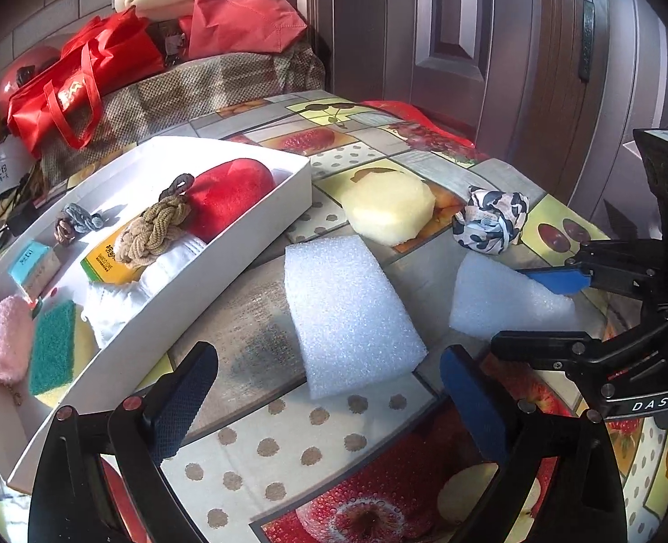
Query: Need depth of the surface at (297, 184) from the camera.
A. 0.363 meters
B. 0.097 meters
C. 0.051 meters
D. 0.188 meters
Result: D. 0.188 meters
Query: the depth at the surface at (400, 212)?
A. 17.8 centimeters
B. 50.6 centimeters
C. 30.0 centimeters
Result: A. 17.8 centimeters
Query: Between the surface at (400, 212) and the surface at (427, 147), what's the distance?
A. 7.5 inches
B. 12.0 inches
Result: A. 7.5 inches
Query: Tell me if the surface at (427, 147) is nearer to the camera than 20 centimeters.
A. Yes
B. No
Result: B. No
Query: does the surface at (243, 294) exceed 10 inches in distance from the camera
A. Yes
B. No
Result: B. No
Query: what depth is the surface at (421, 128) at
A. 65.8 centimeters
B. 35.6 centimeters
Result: B. 35.6 centimeters
